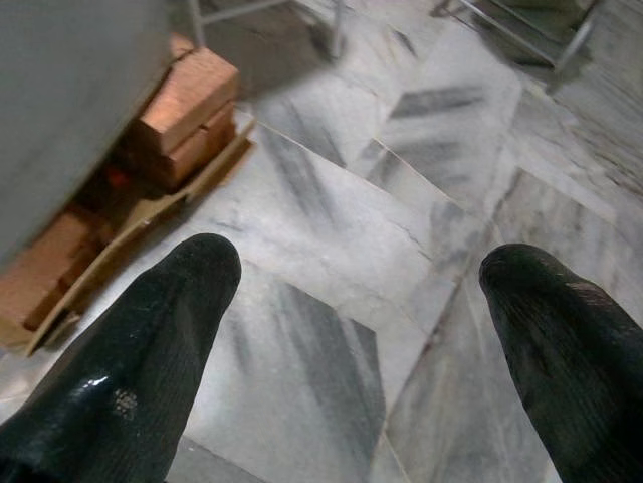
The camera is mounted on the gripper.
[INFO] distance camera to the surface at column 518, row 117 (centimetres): 122.0
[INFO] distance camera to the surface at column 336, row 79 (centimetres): 108.7
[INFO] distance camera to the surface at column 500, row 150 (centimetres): 113.2
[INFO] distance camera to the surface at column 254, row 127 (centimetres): 95.1
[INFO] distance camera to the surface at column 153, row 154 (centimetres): 72.1
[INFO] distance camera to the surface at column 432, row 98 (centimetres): 115.6
